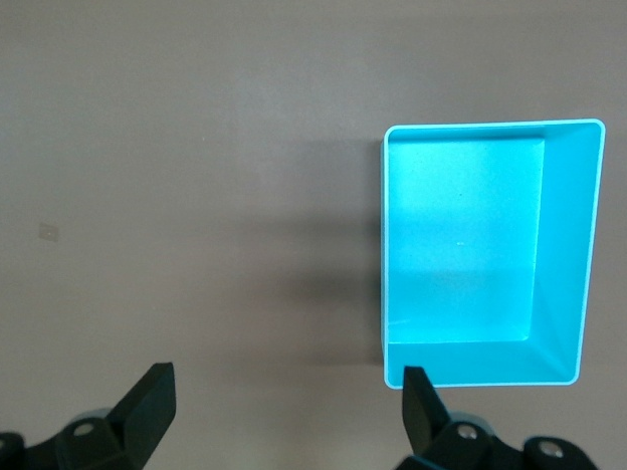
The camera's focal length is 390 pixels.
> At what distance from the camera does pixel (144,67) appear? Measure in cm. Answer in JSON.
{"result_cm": 51.1}
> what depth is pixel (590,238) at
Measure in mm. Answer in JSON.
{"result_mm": 434}
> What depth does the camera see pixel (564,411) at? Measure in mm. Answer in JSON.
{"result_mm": 591}
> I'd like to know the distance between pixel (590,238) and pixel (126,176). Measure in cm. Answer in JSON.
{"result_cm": 59.1}
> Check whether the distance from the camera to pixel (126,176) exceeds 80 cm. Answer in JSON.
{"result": false}
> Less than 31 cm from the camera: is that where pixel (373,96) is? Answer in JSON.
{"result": false}
